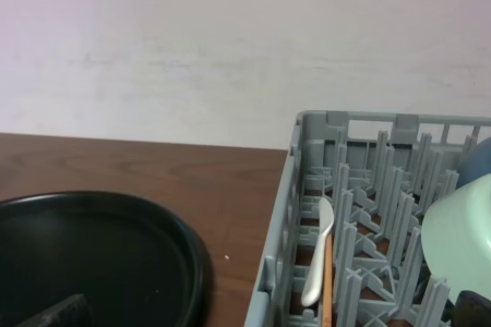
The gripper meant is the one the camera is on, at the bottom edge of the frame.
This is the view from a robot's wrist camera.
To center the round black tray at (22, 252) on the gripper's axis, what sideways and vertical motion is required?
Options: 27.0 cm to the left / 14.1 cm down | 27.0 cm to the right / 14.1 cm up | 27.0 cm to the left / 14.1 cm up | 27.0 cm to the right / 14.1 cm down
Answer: 27.0 cm to the left / 14.1 cm down
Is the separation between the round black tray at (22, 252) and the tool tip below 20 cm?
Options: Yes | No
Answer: No
